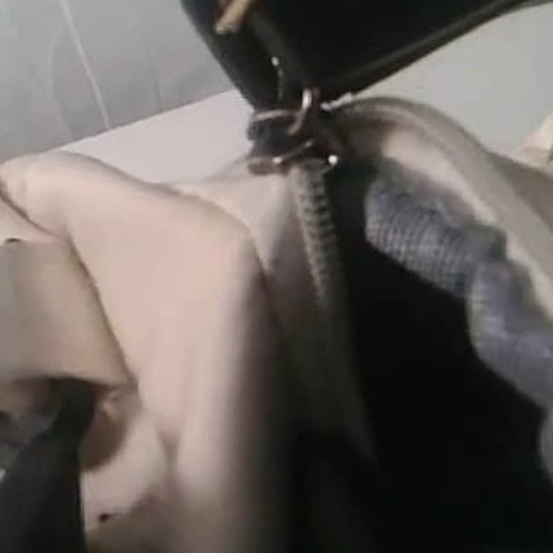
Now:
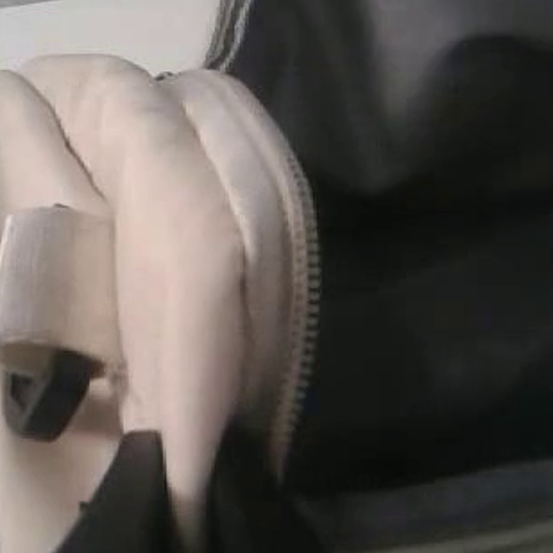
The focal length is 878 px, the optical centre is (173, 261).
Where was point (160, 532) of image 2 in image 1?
on the gripper
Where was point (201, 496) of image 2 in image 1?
on the gripper
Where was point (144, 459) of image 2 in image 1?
on the gripper
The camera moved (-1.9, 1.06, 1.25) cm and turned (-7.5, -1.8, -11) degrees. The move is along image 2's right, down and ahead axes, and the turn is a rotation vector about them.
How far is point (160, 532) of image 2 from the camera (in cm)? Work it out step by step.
In image 1: it moves with the camera, so can't triangulate
Depth ≈ 9.1 cm
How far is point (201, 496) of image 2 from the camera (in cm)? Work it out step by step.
In image 1: it moves with the camera, so can't triangulate
Depth ≈ 9.9 cm
